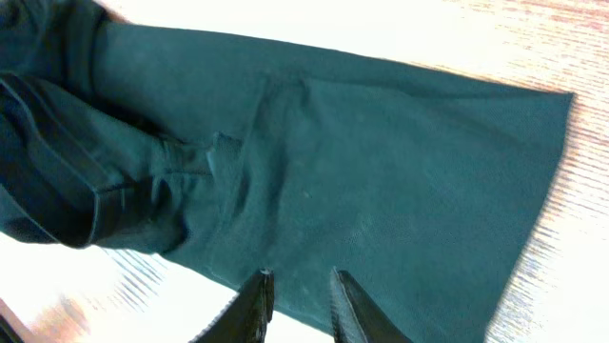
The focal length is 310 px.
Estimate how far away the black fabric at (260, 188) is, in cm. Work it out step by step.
Physical size ≈ 16.8 cm
Edges: (242, 281), (288, 44)
Apparent size = sqrt((288 - 242)^2 + (281 - 44)^2) = 241 px
Depth = focal length * physical size / apparent size = 310 * 16.8 / 241 = 21.6 cm
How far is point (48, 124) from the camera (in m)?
0.23
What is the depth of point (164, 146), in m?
0.23
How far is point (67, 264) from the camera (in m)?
0.32
